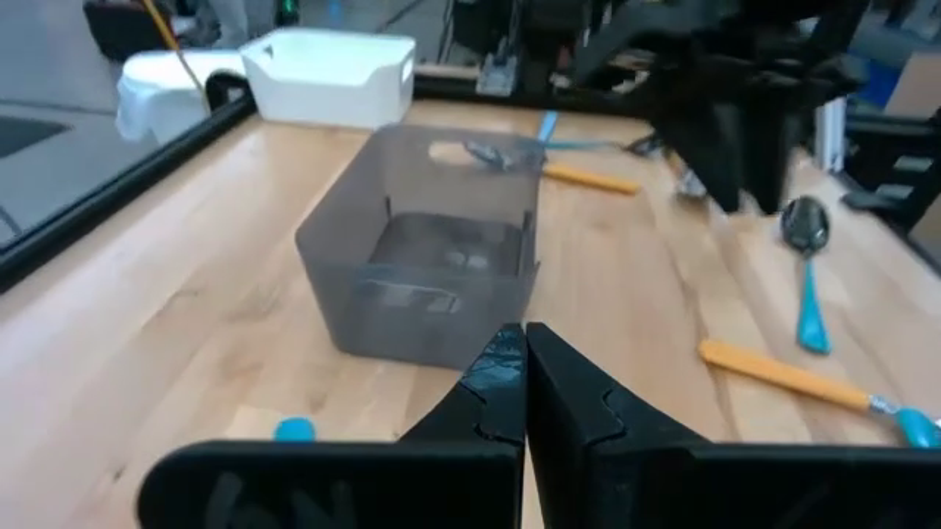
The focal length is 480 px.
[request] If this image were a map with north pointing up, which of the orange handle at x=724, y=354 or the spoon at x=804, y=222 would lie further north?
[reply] The spoon
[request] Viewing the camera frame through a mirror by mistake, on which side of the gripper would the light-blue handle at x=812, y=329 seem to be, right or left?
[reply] Left
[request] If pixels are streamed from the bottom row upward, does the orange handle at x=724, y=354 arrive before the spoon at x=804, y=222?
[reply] Yes
